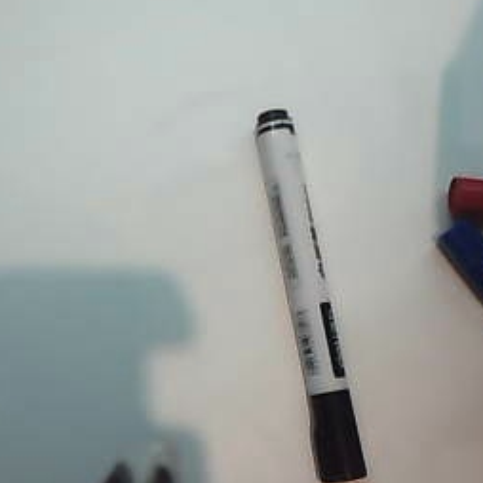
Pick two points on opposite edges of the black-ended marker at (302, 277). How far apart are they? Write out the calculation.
Actual size: about 14.3 cm
Opposite edges: (269, 111), (343, 482)
Apparent size = sqrt((343 - 269)^2 + (482 - 111)^2) = 378 px
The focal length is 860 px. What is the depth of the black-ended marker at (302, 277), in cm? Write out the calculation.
Depth = focal length * actual size / apparent size = 860 * 14.3 / 378 = 32.5 cm
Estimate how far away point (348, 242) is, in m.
0.35
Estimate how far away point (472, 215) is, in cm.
35.1
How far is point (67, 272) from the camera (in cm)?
34.3
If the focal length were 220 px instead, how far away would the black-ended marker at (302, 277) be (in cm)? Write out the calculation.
Depth = focal length * actual size / apparent size = 220 * 14.3 / 378 = 8.3 cm
